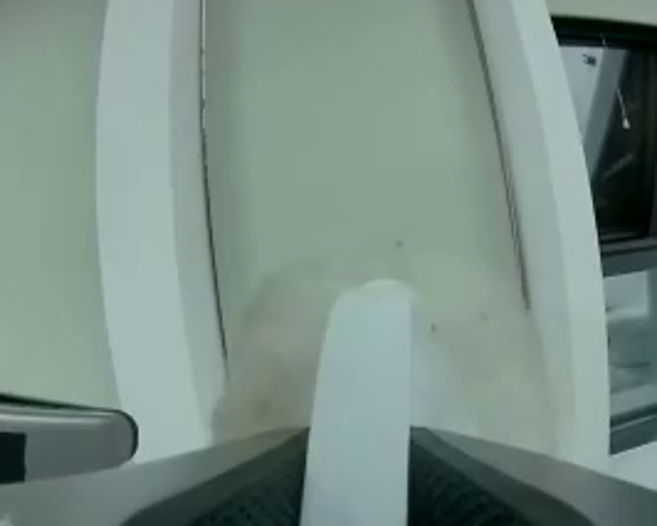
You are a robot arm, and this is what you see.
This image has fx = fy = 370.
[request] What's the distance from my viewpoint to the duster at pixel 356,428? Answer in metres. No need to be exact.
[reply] I'd say 0.08 m.
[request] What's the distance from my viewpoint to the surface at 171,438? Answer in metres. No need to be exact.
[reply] I'd say 0.82 m.
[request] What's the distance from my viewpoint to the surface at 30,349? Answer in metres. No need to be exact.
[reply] I'd say 1.01 m.
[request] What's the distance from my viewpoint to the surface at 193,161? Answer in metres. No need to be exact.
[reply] I'd say 0.93 m.
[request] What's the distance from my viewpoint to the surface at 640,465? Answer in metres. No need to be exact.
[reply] I'd say 0.85 m.
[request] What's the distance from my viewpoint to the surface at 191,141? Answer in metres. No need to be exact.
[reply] I'd say 0.93 m.
